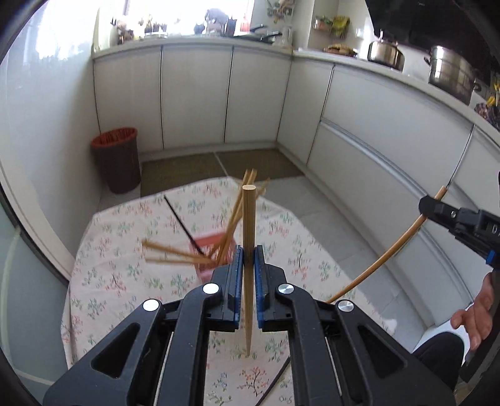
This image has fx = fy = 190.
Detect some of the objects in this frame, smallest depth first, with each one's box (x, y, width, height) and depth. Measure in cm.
- brown trash bin: [91, 127, 50, 67]; 71.1 cm
- green floor mat: [141, 153, 84, 44]; 101.5 cm
- green floor mat: [217, 149, 86, 32]; 127.0 cm

